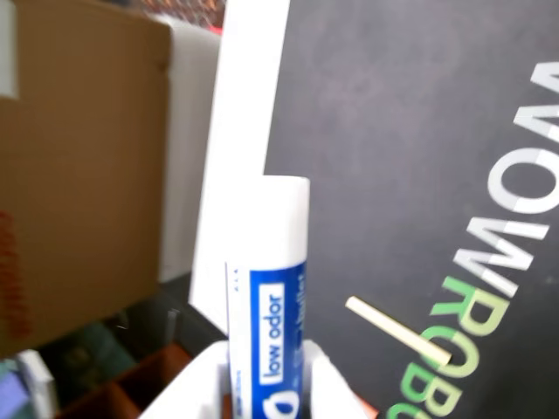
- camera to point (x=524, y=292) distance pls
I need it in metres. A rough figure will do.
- It's 0.19 metres away.
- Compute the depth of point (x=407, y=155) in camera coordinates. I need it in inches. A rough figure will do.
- Depth: 8 inches.
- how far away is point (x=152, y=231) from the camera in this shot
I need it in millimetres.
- Point (x=152, y=231) sits about 459 millimetres away.
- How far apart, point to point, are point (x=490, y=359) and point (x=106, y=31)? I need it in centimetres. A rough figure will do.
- Roughly 45 centimetres in a straight line.
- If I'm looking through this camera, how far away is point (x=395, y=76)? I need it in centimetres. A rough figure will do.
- Maybe 21 centimetres.
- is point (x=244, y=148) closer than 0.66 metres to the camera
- yes
